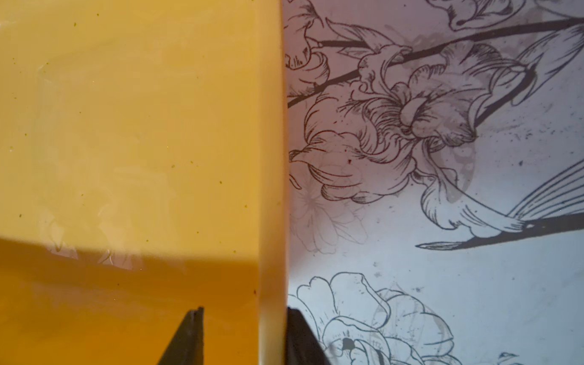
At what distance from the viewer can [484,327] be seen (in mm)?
169

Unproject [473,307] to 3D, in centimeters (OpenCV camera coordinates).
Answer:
(9.0, 5.9, 16.9)

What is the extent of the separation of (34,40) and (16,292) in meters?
0.175

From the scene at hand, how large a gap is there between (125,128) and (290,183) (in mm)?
114

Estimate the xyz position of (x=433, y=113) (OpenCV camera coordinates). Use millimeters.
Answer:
(72, -34, 163)

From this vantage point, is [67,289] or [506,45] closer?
[506,45]

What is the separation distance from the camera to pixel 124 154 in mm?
175

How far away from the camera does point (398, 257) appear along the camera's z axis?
172mm

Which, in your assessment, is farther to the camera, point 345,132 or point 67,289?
point 67,289

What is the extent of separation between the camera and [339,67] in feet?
0.547

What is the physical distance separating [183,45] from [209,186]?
0.083m

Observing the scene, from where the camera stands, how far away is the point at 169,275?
0.599ft

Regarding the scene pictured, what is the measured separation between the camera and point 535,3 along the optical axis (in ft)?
0.502

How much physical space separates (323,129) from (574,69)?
0.370ft

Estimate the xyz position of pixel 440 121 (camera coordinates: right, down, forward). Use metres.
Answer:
(0.075, -0.030, 0.163)

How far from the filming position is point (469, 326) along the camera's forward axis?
17.0 cm

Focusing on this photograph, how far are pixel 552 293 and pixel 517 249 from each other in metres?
0.023

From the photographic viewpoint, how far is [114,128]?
17.4 cm

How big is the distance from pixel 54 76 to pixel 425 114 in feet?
0.798

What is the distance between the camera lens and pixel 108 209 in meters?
0.183
